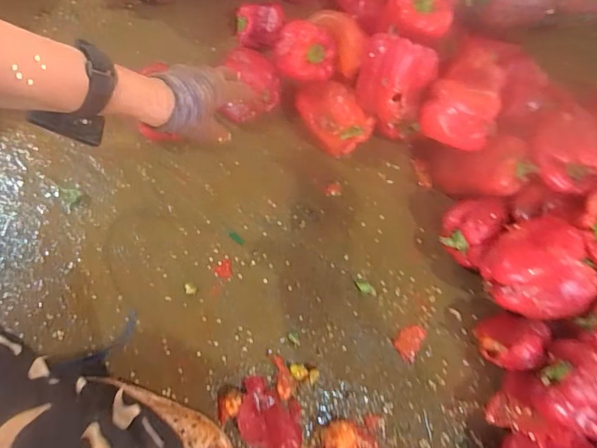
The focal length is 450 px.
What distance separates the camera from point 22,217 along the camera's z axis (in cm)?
63.4

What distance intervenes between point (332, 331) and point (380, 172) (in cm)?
25.1

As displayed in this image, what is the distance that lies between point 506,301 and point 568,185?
163 millimetres

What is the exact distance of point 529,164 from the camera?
1.905 ft

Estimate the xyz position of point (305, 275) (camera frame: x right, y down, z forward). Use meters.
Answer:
(0.009, 0.072, 0.639)

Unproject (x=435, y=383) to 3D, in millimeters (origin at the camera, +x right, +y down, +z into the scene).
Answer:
(179, 211, 605)

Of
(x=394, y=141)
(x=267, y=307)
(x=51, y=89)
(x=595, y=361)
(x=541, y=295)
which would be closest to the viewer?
(x=51, y=89)

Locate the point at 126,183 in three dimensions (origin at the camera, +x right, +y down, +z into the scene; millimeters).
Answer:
(-256, -60, 655)

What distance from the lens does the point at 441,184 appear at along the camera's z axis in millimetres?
663

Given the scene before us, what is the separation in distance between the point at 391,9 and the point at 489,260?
359mm

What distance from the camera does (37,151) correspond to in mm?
655

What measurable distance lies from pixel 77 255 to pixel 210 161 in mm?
236

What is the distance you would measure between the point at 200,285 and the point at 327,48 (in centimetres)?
37.7

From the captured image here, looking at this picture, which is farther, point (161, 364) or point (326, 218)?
point (326, 218)

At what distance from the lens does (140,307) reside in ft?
2.016

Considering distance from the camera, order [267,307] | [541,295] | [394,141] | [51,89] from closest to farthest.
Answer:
[51,89]
[541,295]
[267,307]
[394,141]

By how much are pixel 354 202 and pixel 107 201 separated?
366 millimetres

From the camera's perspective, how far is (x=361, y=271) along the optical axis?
64.5 centimetres

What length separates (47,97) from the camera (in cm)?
36.2

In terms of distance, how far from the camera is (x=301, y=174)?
0.685 m

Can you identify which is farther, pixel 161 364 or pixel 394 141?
pixel 394 141

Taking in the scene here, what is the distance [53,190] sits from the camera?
64.5 cm
